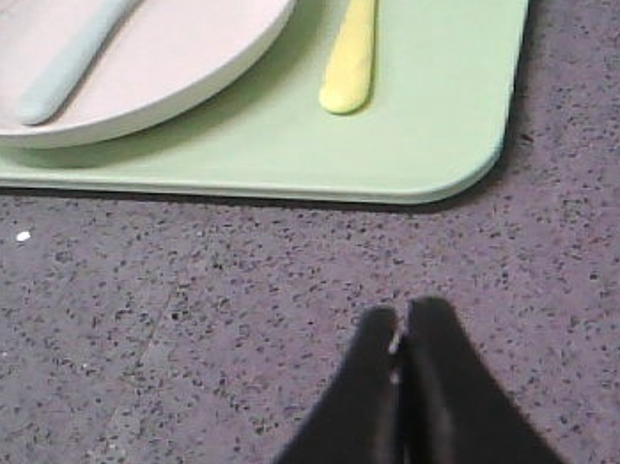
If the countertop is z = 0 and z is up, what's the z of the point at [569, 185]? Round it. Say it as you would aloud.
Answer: Zero centimetres.
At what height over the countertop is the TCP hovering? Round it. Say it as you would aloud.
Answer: Fifteen centimetres.
